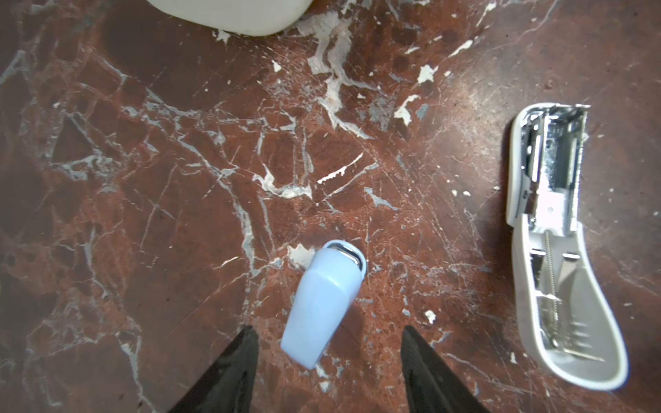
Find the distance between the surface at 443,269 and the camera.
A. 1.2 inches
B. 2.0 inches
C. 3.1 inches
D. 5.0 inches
D
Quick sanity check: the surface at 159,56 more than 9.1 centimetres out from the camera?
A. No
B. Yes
B
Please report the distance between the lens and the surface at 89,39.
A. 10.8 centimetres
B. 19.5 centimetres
B
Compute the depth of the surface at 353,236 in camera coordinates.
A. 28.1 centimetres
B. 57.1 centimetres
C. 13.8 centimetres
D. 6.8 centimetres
C
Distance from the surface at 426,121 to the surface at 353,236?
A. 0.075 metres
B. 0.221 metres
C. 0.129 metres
A
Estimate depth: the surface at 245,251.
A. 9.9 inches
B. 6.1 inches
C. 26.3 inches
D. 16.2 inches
B
